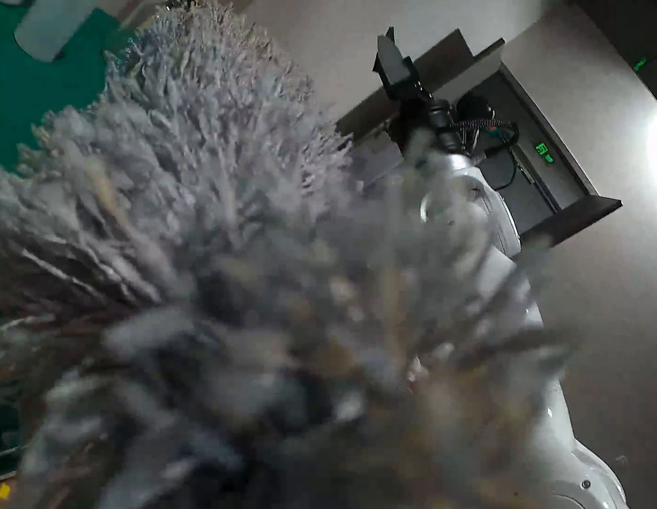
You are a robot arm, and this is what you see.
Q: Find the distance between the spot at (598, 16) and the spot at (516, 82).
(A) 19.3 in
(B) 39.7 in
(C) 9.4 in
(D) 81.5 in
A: B
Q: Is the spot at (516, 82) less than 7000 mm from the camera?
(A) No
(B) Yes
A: B
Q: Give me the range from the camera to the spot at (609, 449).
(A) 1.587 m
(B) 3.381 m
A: B
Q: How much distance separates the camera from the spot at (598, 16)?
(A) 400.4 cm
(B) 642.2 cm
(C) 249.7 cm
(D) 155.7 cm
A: A
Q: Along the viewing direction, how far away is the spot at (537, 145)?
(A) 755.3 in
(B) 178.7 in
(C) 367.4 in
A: B
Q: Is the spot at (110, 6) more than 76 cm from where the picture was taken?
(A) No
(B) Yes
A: B
